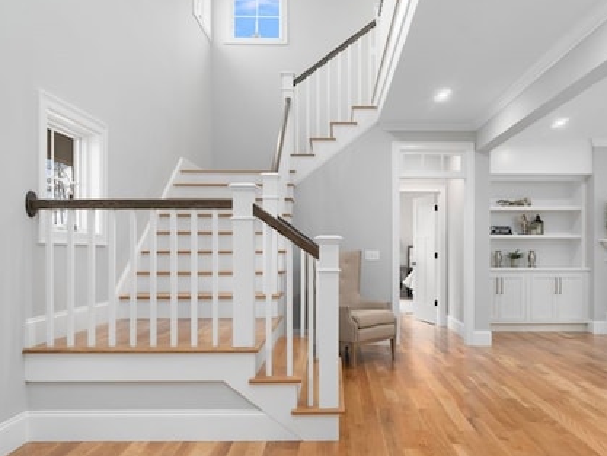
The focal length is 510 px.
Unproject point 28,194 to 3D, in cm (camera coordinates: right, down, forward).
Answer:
(-155, -19, 307)

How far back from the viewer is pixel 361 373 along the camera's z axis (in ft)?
14.8

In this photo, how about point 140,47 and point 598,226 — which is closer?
point 140,47

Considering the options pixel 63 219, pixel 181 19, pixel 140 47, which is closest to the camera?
pixel 63 219

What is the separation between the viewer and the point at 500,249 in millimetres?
7192

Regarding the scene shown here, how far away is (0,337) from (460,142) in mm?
4907

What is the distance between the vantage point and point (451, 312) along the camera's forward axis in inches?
272

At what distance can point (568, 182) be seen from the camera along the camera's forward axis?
23.5 feet

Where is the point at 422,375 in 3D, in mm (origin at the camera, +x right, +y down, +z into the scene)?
(1062, 1303, 4429)

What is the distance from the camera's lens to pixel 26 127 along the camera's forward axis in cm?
310

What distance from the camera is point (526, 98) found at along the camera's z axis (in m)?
4.26

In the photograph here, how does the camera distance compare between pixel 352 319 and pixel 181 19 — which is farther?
pixel 181 19

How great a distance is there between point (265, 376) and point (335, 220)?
322cm

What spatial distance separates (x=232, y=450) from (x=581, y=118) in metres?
5.30

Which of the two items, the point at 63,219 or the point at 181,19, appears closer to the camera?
the point at 63,219

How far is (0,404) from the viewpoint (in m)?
2.83

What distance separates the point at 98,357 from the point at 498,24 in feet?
10.3

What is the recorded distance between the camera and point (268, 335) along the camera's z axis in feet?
10.1

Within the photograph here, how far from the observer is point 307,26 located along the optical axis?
722 centimetres

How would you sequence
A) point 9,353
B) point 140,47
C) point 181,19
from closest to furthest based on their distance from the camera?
point 9,353, point 140,47, point 181,19

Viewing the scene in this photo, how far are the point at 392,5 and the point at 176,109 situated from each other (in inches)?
105

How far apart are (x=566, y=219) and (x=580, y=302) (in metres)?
1.21

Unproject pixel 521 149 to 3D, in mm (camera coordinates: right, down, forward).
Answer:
(3012, -1082, 6855)
